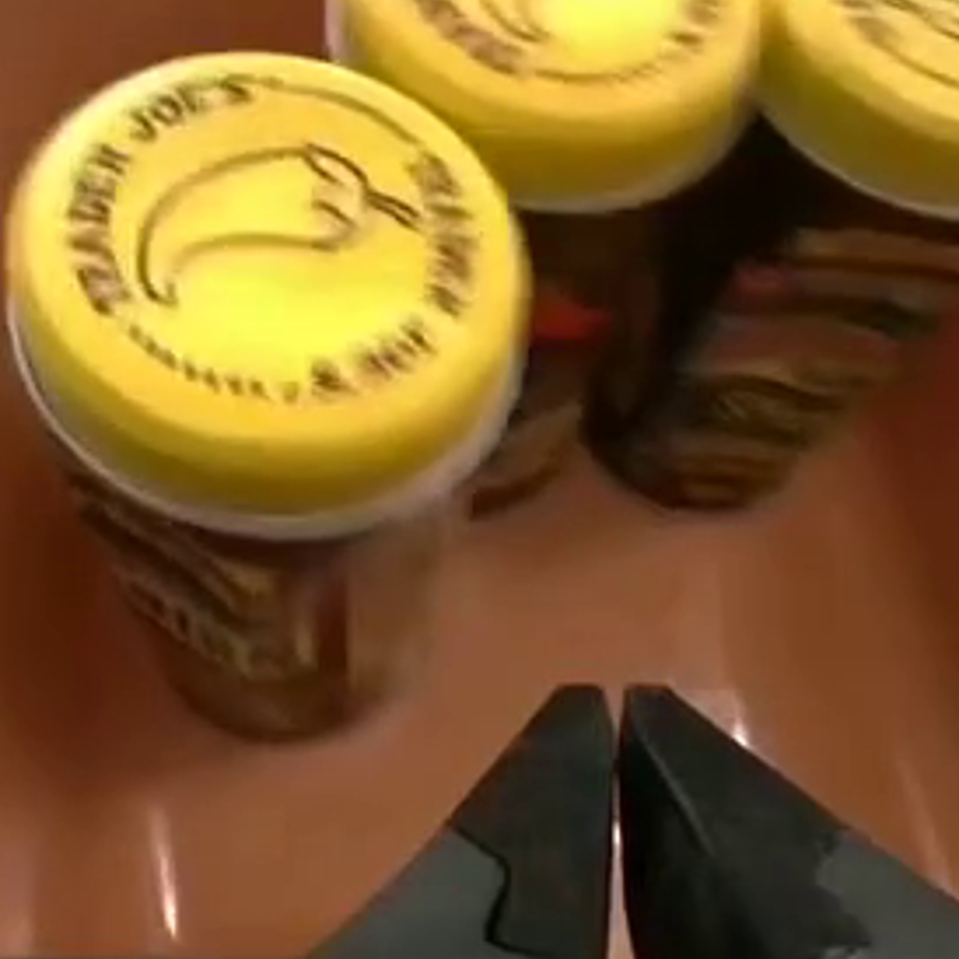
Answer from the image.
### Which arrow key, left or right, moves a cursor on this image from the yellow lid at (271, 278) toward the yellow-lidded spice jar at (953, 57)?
right

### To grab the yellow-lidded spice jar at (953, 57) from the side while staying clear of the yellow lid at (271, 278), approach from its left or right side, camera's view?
right

